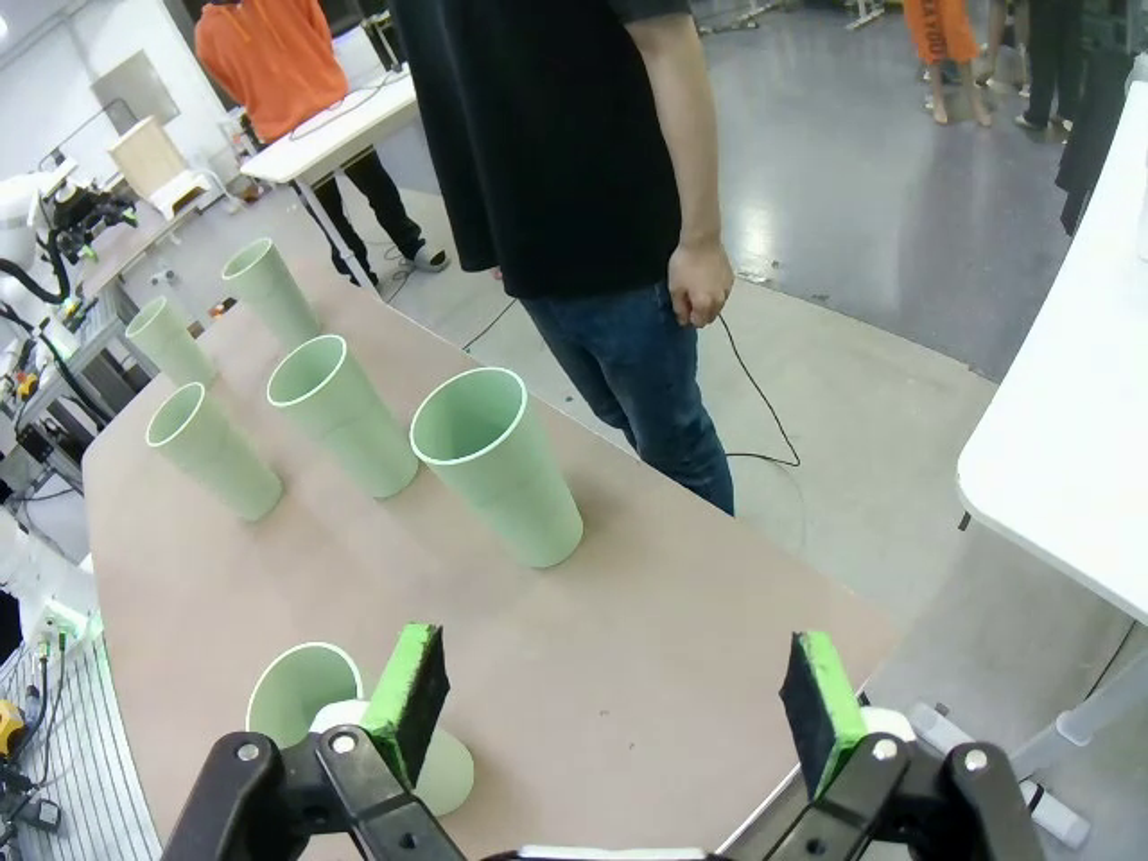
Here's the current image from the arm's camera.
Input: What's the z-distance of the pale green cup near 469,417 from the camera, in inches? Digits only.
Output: 19.3
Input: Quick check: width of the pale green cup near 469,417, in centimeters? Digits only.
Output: 7.1
